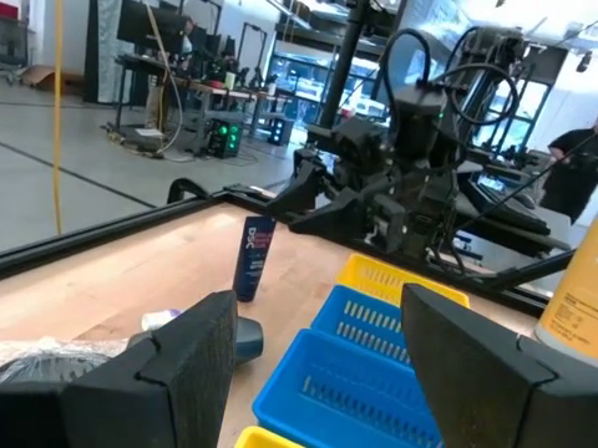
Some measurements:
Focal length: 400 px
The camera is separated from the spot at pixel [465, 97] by 56.5 cm.
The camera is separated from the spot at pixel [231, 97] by 484.6 cm.
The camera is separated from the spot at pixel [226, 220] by 69.1 cm.
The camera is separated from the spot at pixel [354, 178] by 46.2 cm.
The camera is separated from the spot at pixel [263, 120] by 510.6 cm.
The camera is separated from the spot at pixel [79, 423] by 3.7 cm.
